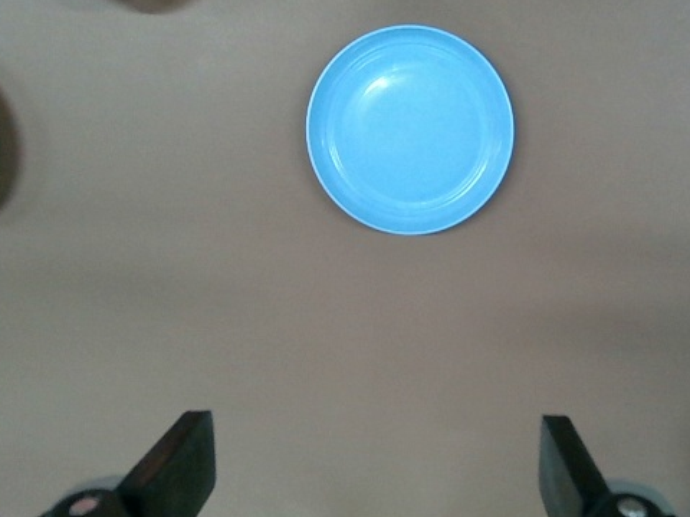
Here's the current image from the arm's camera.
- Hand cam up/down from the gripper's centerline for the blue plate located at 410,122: up
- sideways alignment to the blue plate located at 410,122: 0.6 centimetres right
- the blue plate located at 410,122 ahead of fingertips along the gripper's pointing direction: 40.0 centimetres
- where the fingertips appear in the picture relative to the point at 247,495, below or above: above
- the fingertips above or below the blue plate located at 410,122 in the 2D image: below
